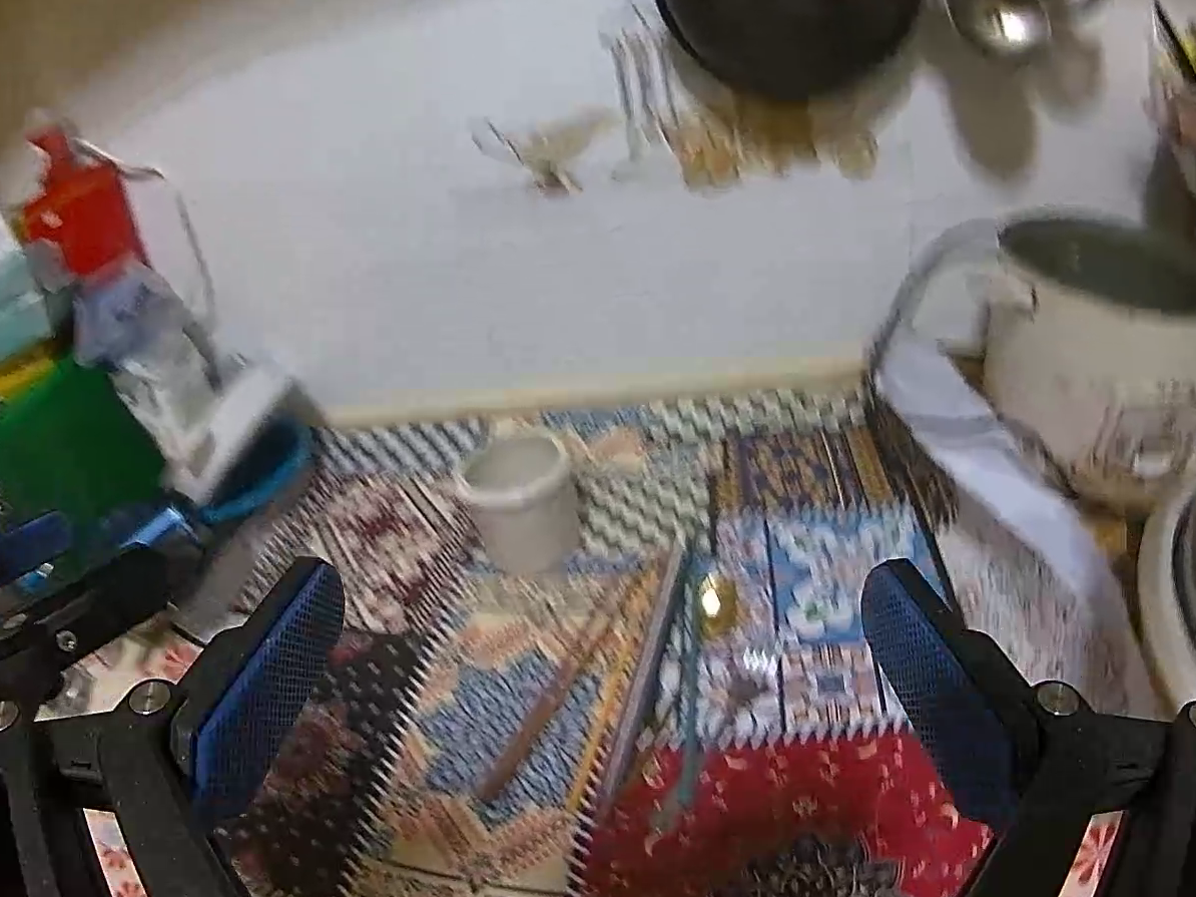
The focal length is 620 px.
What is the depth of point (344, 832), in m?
0.299
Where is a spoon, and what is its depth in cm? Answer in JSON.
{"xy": [717, 599], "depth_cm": 43.0}
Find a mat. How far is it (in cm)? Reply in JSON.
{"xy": [777, 865], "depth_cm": 25.5}
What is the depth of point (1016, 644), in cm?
32.5
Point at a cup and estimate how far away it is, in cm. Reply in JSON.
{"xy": [522, 499], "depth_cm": 43.8}
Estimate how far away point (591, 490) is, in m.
0.568
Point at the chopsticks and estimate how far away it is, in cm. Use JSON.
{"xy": [535, 724], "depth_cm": 36.7}
